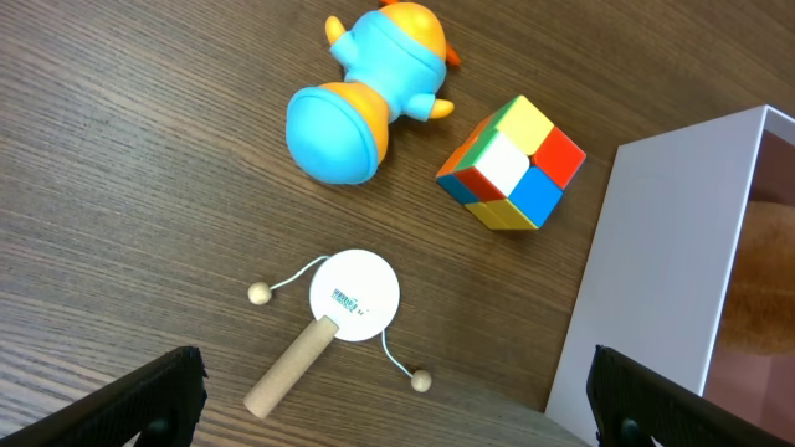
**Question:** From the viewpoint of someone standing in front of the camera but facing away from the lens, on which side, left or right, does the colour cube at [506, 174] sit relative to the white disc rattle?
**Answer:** right

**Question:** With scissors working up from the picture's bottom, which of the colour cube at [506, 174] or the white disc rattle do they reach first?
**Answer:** the white disc rattle

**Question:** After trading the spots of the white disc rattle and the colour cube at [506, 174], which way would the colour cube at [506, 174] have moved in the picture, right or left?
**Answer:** left

